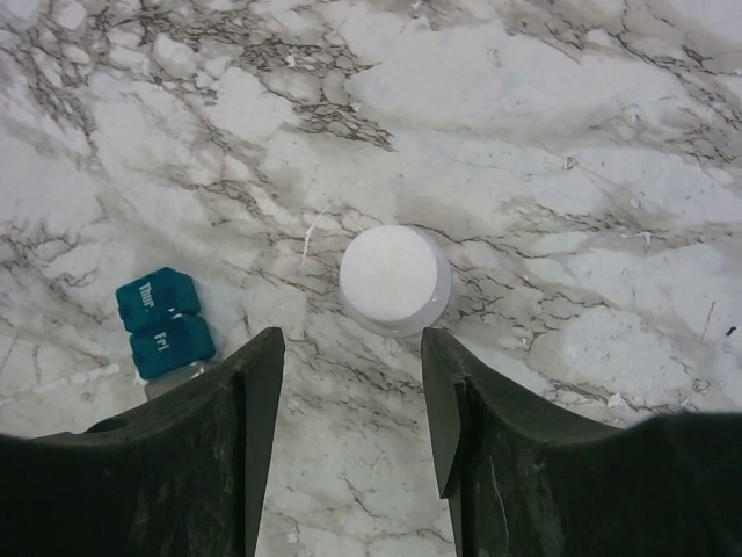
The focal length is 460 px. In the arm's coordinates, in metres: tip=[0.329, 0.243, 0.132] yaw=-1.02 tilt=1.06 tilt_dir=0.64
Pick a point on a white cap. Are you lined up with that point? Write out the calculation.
White cap: pixel (395, 272)
Spot straight below the gripper: (389, 345)
Error right in the image ≈ 0.012 m
Error up in the image ≈ 0.025 m
Image right, in the arm's axes = (cos(yaw), sin(yaw)) = (cos(-1.02), sin(-1.02)) = (0.523, -0.852)
Image up, in the arm's axes = (-sin(yaw), cos(yaw)) = (0.852, 0.523)
Move = error right × image right + error up × image up = 0.012 × (0.523, -0.852) + 0.025 × (0.852, 0.523) = (0.028, 0.003) m
New position = tip + move = (0.329, 0.243) + (0.028, 0.003) = (0.357, 0.246) m
Length of the move = √(0.028² + 0.003²) = 0.028 m
Lined up (within 0.02 m)? 0.028 ≥ 0.02, so no
